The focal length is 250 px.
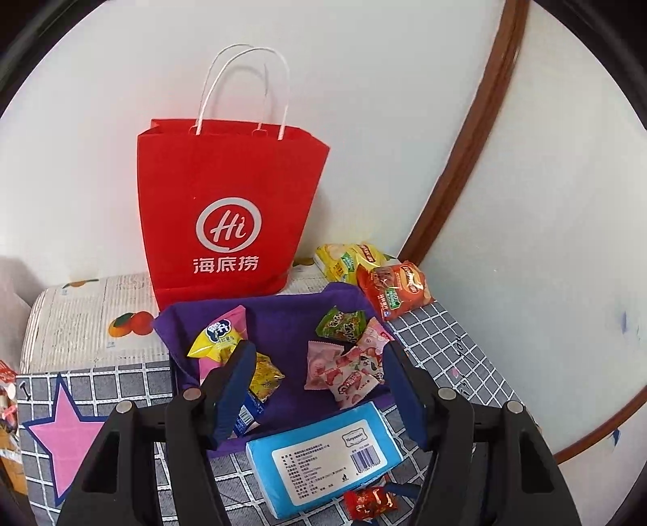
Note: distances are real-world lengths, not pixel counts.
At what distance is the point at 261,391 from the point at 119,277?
34.5 centimetres

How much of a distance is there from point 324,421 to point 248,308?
206mm

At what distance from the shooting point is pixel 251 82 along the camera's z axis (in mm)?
259

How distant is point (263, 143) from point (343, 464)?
345 millimetres

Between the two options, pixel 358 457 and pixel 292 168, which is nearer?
pixel 358 457

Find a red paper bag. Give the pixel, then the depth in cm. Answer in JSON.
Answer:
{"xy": [227, 219], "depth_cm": 28.0}

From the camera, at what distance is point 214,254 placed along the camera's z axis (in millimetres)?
311

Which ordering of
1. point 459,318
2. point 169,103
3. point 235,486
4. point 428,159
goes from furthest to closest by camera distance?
point 459,318, point 428,159, point 169,103, point 235,486

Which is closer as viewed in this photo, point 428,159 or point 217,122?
point 217,122

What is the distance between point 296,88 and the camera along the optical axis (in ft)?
0.965

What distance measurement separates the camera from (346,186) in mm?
486

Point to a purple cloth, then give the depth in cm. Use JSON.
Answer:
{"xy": [283, 320], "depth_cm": 39.3}

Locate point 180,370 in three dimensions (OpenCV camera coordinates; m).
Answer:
(-0.175, 0.111, 0.263)

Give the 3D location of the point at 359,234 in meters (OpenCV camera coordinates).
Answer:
(0.100, -0.121, 0.617)

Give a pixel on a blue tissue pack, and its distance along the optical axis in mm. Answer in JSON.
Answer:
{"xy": [324, 449], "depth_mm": 211}

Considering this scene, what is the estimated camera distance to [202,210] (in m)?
0.256

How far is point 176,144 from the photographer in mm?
187

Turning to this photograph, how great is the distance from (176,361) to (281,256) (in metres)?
0.214

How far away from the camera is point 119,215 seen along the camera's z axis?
0.953ft

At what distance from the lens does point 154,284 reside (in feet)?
0.984

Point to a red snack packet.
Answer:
[370,502]
